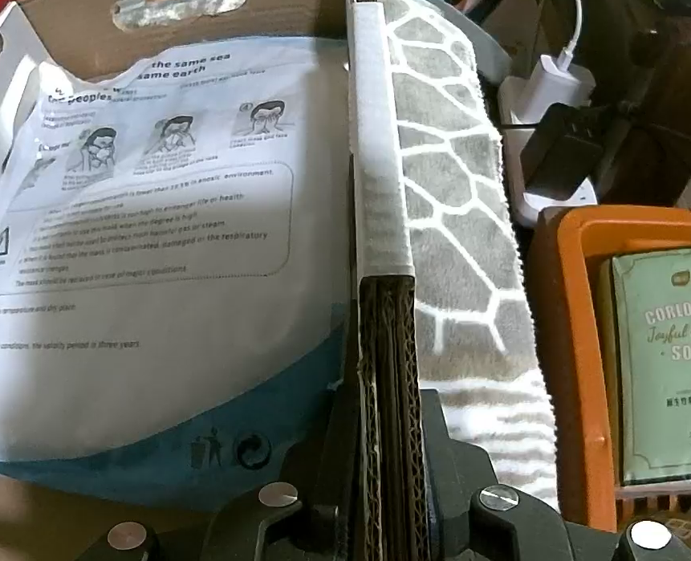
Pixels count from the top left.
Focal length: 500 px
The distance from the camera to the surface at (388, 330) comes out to 9 cm.
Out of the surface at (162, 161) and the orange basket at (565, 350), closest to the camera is the surface at (162, 161).
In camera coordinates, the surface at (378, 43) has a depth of 12 cm.
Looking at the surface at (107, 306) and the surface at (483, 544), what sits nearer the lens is the surface at (483, 544).
